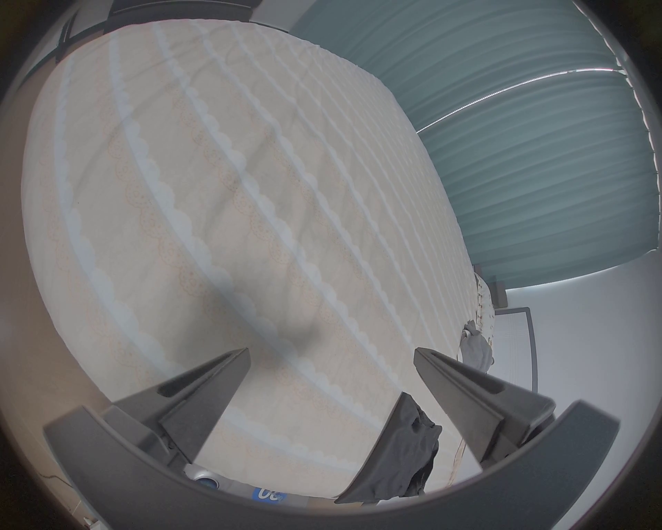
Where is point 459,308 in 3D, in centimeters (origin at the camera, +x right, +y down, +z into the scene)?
(53.4, 18.0, 63.5)

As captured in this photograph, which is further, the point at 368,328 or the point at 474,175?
the point at 474,175

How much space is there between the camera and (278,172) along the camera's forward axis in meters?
0.182

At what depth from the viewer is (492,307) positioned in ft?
3.944

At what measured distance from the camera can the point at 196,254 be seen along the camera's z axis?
0.119m

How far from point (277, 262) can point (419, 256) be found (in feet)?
1.142

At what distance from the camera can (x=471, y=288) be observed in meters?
0.974

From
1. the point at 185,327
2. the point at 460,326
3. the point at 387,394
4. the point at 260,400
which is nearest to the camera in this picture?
the point at 185,327

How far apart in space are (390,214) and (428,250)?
0.195m

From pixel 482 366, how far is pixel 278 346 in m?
0.789

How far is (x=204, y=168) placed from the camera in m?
0.127

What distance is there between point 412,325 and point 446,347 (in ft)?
0.910

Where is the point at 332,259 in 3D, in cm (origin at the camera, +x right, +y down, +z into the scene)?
(0.2, -0.6, 21.3)

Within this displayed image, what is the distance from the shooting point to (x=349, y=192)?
10.20 inches

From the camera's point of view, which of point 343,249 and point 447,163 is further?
point 447,163

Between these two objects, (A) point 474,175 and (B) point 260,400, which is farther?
(A) point 474,175

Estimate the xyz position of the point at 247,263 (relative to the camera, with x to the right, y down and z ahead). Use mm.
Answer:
(-73, -2, 147)

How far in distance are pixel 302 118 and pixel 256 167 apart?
0.448 ft

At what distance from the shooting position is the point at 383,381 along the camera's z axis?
0.239 metres

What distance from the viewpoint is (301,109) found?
8.85 inches

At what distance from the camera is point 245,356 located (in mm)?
85

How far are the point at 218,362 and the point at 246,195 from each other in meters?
0.143

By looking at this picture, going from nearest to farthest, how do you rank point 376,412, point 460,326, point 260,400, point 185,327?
1. point 185,327
2. point 260,400
3. point 376,412
4. point 460,326
